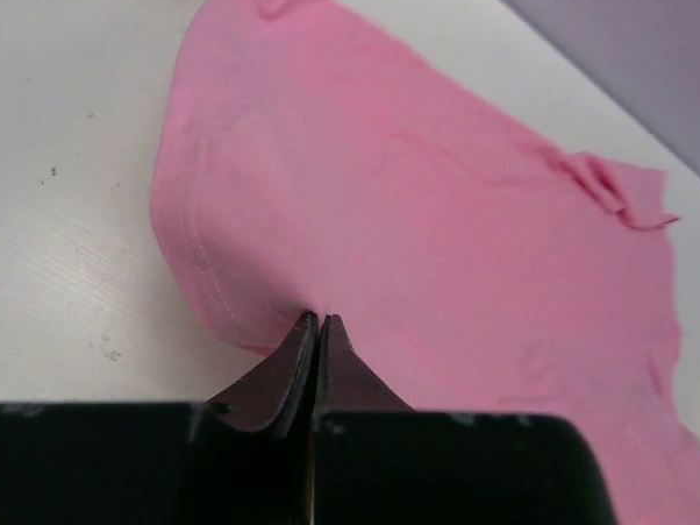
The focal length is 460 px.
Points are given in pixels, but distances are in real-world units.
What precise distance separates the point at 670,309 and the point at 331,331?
0.605m

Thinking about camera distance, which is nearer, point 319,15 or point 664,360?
point 319,15

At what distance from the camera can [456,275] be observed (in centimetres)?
43.8

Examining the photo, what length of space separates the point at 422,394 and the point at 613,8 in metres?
0.496

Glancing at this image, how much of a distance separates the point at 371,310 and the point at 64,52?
0.310 m

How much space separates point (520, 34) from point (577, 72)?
0.330ft

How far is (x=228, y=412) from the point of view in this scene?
0.231 ft

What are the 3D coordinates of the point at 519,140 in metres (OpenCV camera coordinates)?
(0.191, -0.138, 0.521)

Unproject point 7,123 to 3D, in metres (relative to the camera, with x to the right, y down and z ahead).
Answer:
(-0.240, -0.097, 0.313)

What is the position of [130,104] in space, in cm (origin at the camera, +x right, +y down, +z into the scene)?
(-17.1, -12.3, 35.2)

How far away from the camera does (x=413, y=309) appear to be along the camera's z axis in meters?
0.407

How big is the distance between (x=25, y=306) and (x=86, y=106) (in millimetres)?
154

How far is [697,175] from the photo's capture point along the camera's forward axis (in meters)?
0.687

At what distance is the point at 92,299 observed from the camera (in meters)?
0.311

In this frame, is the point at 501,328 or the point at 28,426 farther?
the point at 501,328

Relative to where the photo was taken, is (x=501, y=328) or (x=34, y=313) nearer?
(x=34, y=313)

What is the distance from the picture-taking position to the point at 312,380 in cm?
9.8

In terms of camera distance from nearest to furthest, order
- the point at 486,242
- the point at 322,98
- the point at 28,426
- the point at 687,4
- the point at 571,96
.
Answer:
the point at 28,426
the point at 322,98
the point at 486,242
the point at 687,4
the point at 571,96

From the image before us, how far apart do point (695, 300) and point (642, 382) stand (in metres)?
0.192

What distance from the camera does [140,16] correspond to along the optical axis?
37.2 cm

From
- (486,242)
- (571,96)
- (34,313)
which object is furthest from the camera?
(571,96)

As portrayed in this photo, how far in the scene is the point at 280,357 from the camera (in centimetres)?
10.2

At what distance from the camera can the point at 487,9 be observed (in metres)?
0.563
